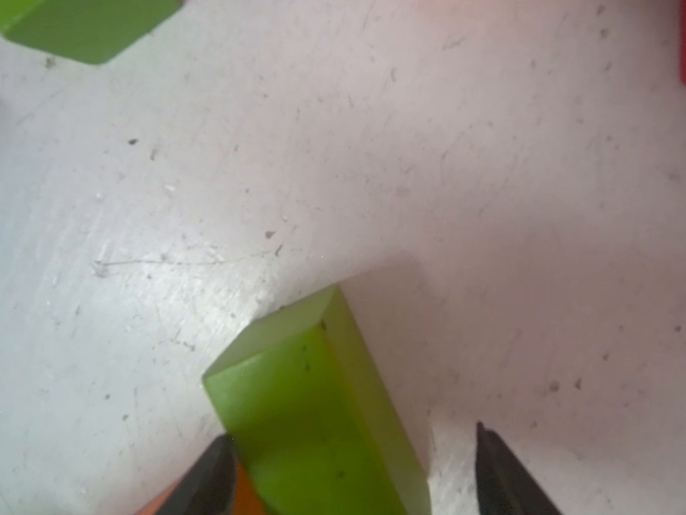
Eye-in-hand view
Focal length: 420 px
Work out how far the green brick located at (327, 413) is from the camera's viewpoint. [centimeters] The depth is 8.7 centimeters.
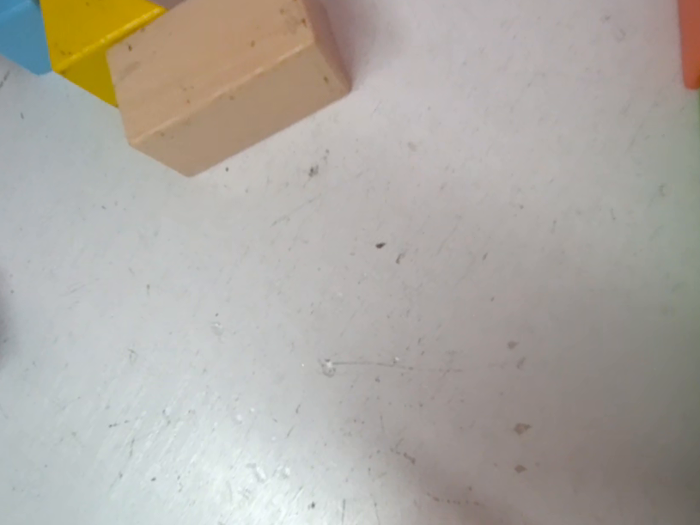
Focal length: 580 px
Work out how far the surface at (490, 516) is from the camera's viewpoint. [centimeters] The depth is 15.0 centimeters.
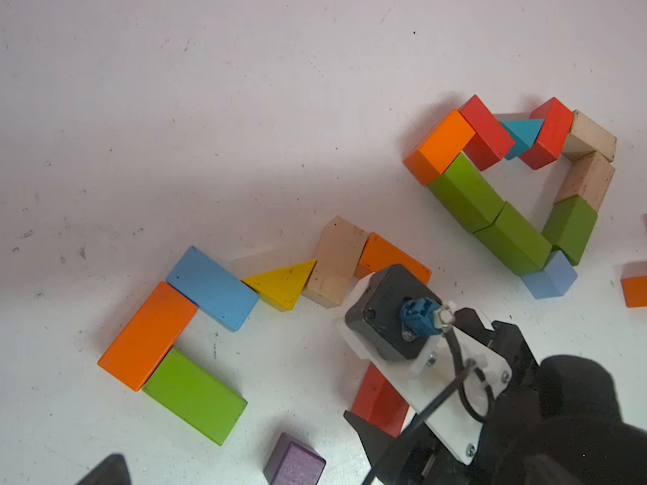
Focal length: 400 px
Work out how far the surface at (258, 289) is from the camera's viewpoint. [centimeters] The depth is 28.0 centimeters.
